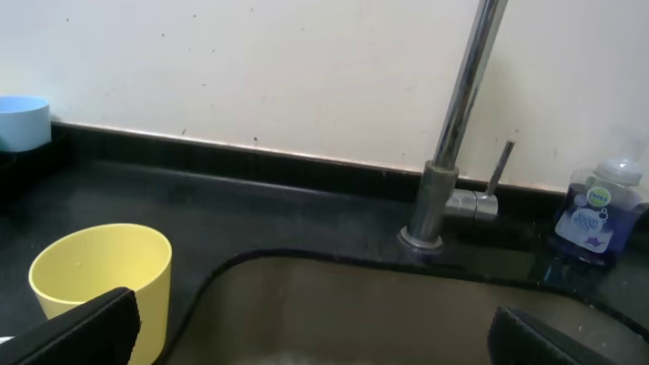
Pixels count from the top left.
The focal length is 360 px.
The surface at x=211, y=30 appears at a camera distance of 15 inches.
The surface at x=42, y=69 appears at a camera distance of 16 inches.
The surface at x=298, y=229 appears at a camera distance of 14 inches.
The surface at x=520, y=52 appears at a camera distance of 15 inches.
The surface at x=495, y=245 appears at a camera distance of 15 inches.
